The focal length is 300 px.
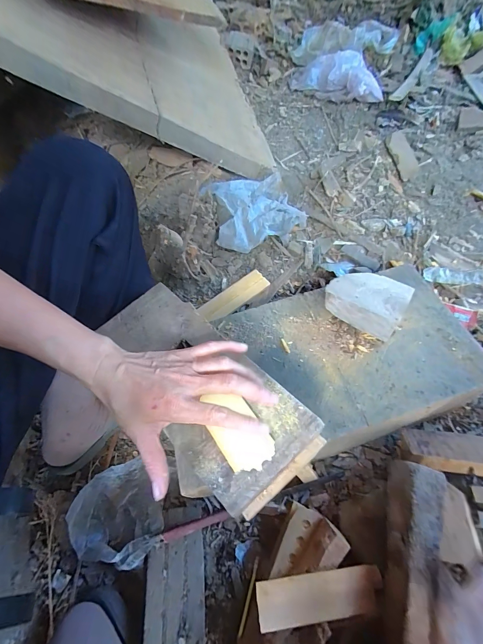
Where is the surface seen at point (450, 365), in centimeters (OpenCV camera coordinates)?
(29.7, 6.1, 42.6)

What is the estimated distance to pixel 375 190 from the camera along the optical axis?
79.8 cm

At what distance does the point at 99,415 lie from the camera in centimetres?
45.6

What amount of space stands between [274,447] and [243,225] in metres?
0.504

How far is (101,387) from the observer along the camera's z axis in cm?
28.0

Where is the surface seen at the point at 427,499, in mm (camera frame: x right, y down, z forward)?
(232, 221, 375)

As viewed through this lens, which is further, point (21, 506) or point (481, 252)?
point (481, 252)

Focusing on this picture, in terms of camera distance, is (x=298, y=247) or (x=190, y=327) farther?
(x=298, y=247)

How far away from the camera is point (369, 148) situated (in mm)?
855

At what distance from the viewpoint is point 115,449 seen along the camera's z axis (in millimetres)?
512

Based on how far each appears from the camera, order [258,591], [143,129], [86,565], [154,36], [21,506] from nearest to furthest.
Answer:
1. [21,506]
2. [258,591]
3. [86,565]
4. [143,129]
5. [154,36]

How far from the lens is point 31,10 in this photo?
0.557 metres

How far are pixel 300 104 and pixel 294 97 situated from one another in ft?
0.110

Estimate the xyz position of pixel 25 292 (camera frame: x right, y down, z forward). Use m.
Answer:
(-0.202, -0.027, 0.281)

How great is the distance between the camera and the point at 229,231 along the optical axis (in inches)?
26.04

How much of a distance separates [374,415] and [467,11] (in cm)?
154.0

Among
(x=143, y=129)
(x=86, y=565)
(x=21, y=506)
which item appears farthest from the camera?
(x=143, y=129)

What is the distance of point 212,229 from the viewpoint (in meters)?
0.685

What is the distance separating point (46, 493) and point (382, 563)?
0.486 m

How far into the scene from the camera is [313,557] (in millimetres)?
389

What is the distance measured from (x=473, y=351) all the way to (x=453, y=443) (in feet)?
0.456

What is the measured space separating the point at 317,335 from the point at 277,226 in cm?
33.6

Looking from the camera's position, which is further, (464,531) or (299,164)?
(299,164)
